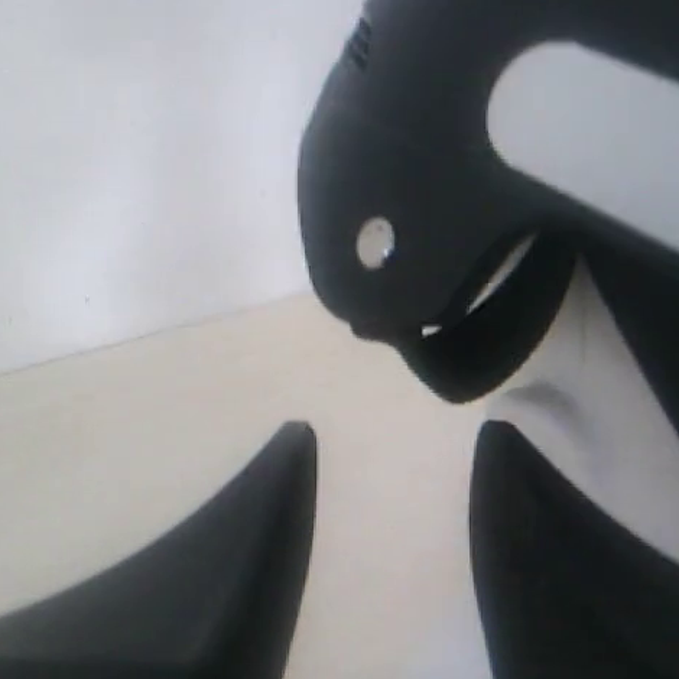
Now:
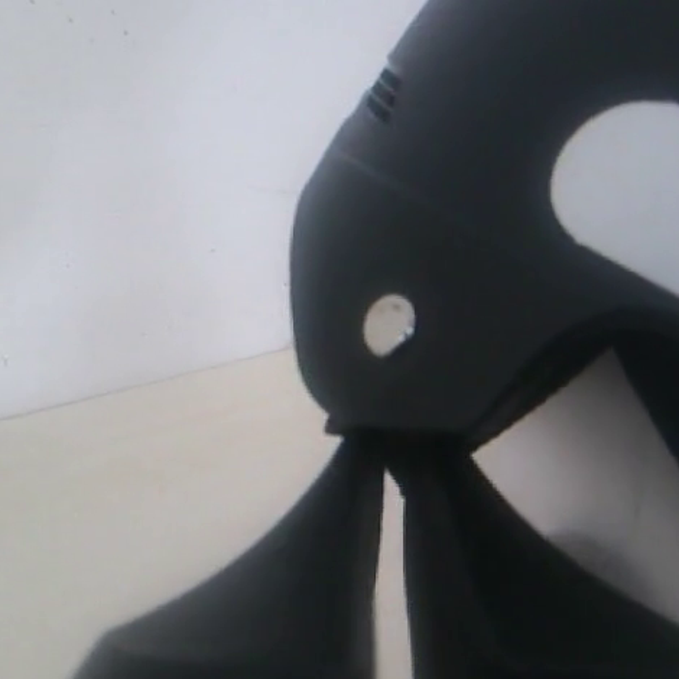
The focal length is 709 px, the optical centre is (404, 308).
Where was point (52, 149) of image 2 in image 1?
[108, 108]
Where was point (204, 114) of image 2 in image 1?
[242, 70]
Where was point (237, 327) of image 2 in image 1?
[282, 270]
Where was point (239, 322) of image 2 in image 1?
[283, 266]
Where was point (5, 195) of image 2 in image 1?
[69, 152]
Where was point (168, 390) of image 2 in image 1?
[222, 329]
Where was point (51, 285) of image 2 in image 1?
[114, 233]
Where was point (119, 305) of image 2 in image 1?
[174, 251]
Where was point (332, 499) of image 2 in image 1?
on the gripper
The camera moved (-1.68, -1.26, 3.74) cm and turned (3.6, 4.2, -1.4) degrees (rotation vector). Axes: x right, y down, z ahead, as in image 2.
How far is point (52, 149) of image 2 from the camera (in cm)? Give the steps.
Same point in image 1: (108, 108)
Lens distortion: small
With the camera's turn undone = (108, 108) rotated by (-3.6, -4.2, 1.4) degrees = (55, 142)
Parallax in y = 142 - 149 = -7 px, too small to triangulate
Estimated depth ≈ 43.6 cm
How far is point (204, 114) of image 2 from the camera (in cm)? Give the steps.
Same point in image 1: (242, 70)
Lens distortion: small
With the camera's turn undone = (242, 70) rotated by (-3.6, -4.2, 1.4) degrees = (195, 110)
Parallax in x = 195 - 204 = -9 px, too small to triangulate
Estimated depth ≈ 47.8 cm
